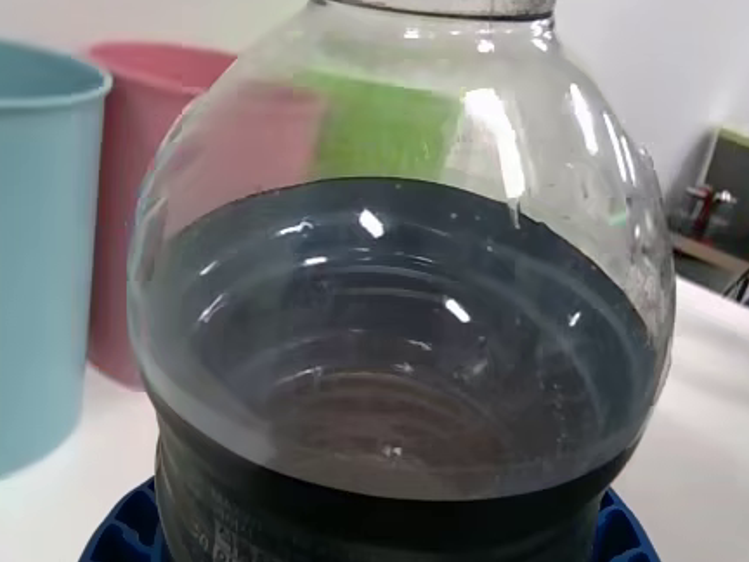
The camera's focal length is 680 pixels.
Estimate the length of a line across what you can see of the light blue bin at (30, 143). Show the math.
Real size ≈ 24.7 cm
Edge pixels: (35, 49), (35, 458)
Apparent size = 458 − 49 = 409 px
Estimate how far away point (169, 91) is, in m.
0.392
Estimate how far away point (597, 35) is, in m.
1.015
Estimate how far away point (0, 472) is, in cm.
38.5
